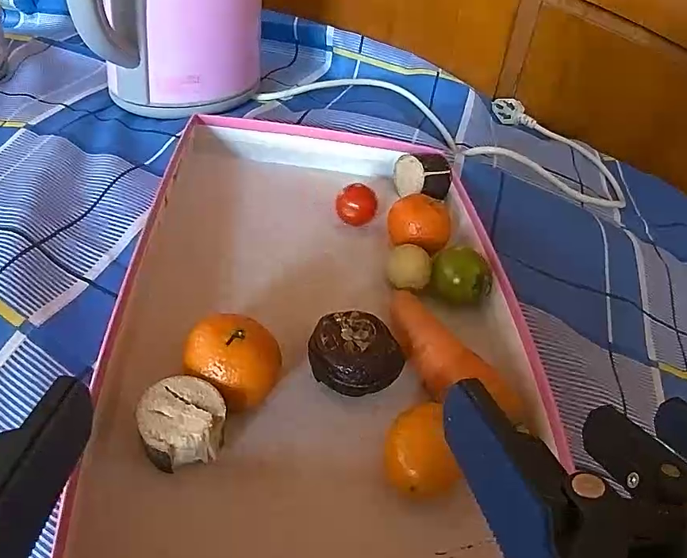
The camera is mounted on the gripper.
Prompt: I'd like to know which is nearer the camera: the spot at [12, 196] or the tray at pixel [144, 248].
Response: tray at pixel [144, 248]

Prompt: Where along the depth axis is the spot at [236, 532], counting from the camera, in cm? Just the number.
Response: 15.6

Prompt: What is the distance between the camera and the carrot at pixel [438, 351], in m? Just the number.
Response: 0.215

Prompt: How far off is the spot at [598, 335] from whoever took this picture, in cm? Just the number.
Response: 28.7

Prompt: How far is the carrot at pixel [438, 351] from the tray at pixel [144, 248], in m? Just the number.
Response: 0.144

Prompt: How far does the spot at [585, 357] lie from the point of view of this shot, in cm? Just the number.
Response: 27.0

